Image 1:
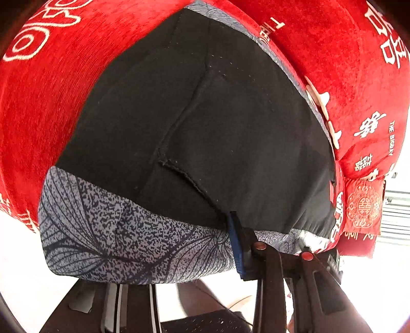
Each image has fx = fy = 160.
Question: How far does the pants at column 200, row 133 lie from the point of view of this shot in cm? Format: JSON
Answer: {"estimate_cm": 12.5}

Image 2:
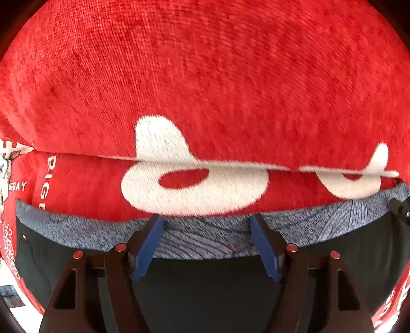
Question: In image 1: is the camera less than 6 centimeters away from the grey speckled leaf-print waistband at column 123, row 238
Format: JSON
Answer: {"estimate": false}

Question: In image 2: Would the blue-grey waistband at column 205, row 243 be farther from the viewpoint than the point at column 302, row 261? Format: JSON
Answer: {"estimate": true}

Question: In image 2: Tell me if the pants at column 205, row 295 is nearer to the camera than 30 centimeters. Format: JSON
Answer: {"estimate": true}

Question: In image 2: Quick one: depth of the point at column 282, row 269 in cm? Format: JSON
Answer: {"estimate_cm": 6.7}

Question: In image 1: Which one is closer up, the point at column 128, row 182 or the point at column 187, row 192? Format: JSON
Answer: {"estimate": "point at column 128, row 182"}

